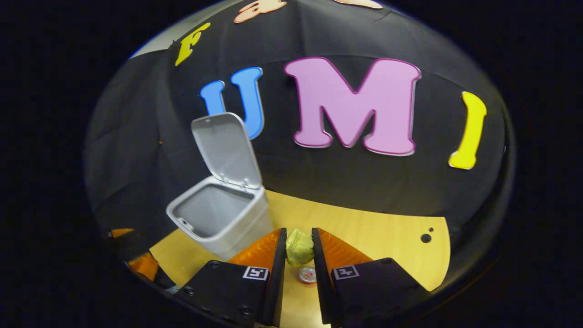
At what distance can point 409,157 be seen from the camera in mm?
327

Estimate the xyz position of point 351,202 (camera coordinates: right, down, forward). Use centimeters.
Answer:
(23.9, 16.4, 55.0)

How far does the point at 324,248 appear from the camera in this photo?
94 millimetres

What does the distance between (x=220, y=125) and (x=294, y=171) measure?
0.352 metres

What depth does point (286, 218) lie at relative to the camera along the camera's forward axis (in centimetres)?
55.9

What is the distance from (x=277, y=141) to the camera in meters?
0.490

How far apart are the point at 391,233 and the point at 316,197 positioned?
14.41 inches

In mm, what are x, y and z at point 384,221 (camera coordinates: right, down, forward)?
(371, 247, 473)

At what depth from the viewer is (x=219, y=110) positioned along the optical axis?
480 mm

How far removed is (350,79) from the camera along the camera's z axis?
27.8cm

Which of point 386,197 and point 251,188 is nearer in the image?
point 251,188

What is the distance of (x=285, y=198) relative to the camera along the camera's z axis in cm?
68.6

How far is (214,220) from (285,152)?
1.226 ft

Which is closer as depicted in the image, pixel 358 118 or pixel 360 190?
pixel 358 118

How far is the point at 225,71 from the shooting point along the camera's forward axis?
37.6cm

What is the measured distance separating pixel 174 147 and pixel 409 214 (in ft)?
3.781

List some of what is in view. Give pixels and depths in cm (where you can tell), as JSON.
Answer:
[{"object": "pop can", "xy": [307, 275]}, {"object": "yellow-green crumpled paper", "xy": [299, 248], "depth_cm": 10.1}, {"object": "open bin", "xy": [218, 223], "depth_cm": 43.7}]

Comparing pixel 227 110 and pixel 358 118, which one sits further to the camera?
pixel 227 110
